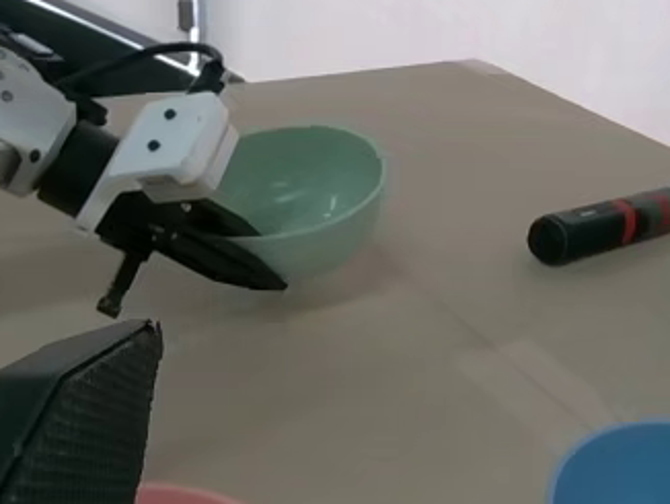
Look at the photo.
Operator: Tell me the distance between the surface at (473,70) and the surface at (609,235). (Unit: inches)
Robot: 16.1 inches
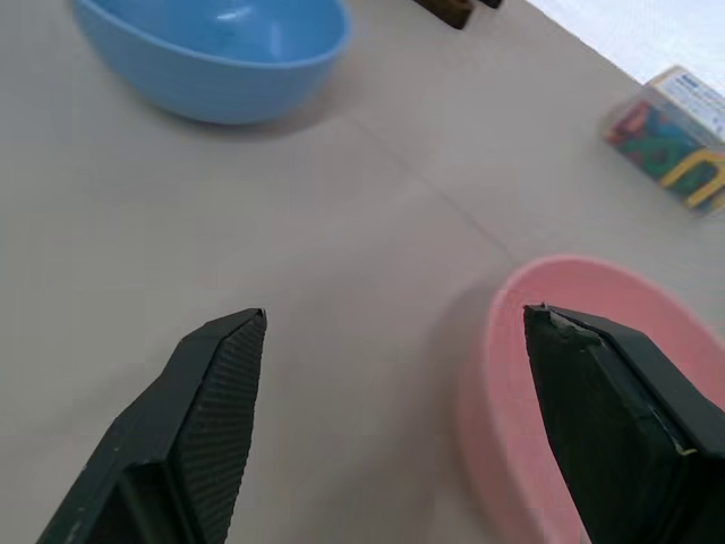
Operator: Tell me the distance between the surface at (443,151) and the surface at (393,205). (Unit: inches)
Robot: 3.0 inches
